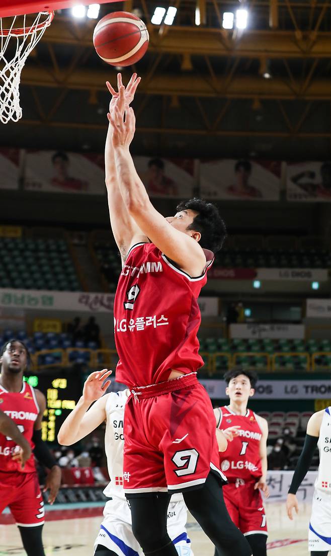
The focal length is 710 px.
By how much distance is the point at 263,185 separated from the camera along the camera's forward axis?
24828mm

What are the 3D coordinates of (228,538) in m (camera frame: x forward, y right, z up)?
(2.95, 0.26, -1.08)

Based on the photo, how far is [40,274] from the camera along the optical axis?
74.5ft

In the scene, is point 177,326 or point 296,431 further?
point 296,431

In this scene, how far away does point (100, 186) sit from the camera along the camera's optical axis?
24.5 meters

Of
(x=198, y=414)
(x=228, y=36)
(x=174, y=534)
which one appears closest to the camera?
(x=198, y=414)

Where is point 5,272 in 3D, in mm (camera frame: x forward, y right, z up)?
(22312, -5024, 174)

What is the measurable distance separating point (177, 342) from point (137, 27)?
2027 mm

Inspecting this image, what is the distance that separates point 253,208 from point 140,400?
25.3m

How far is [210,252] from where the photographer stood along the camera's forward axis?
3482 mm

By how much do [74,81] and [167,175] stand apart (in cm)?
496

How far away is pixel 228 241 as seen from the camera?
27.4 metres

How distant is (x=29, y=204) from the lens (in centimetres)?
2709

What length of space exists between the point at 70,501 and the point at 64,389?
2191 millimetres

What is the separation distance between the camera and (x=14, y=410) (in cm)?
595

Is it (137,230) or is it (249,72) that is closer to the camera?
(137,230)

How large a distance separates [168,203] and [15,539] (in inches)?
772

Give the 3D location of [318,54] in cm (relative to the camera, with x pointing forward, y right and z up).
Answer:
(1903, 410, 599)

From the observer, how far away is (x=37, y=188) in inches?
941

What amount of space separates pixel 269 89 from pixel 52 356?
10553mm

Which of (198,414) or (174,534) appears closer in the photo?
(198,414)

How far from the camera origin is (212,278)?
24.5 meters

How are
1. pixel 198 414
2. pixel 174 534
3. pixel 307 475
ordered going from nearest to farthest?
1. pixel 198 414
2. pixel 174 534
3. pixel 307 475
